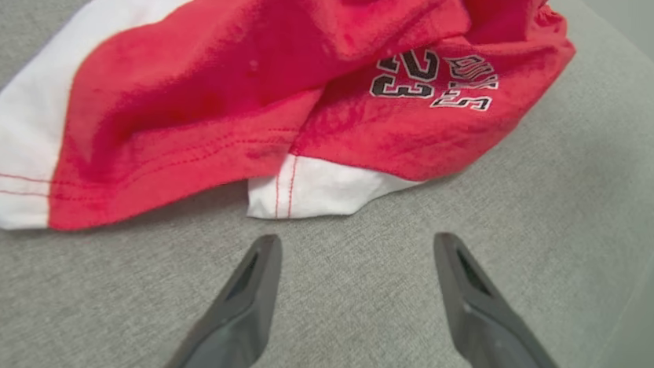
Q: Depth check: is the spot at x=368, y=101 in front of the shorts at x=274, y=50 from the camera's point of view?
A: No.
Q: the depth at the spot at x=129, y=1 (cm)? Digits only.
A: 17.0
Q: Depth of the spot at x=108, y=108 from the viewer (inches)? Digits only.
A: 5.1
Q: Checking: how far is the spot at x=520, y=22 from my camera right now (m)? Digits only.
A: 0.178
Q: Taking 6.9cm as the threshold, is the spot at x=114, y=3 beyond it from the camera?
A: Yes.
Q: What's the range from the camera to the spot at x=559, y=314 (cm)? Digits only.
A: 17.8
